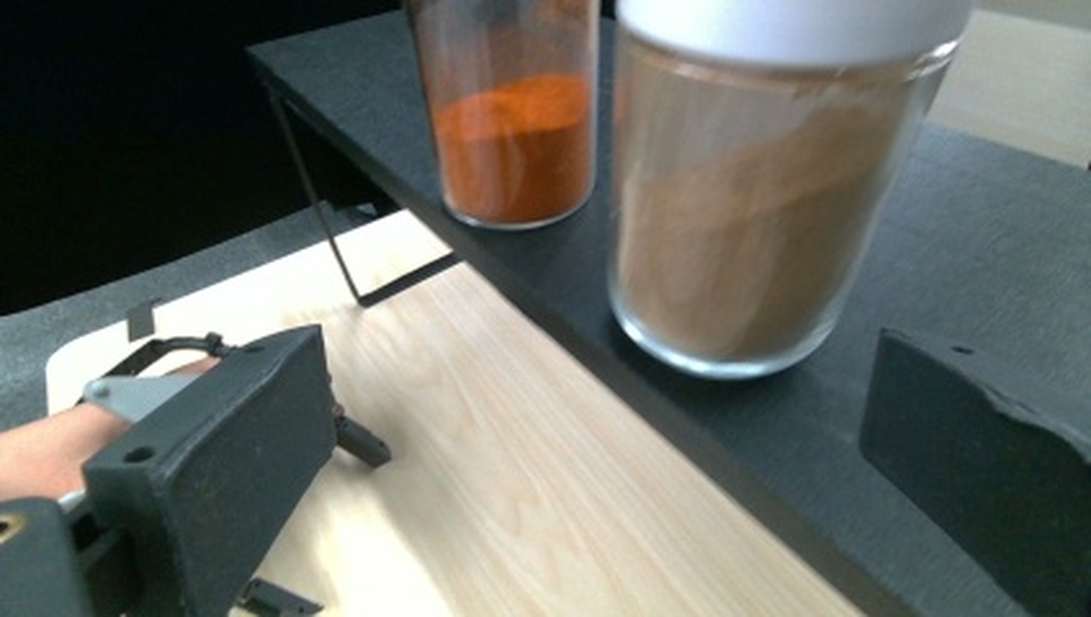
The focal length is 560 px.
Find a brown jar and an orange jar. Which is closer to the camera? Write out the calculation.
Brown jar: pixel (760, 194), depth ≈ 10.8 cm
Orange jar: pixel (515, 116), depth ≈ 17.0 cm
Depths: 10.8 < 17.0
Closer: brown jar
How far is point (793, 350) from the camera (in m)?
0.134
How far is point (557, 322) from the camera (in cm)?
16.4
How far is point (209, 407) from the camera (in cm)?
6.6
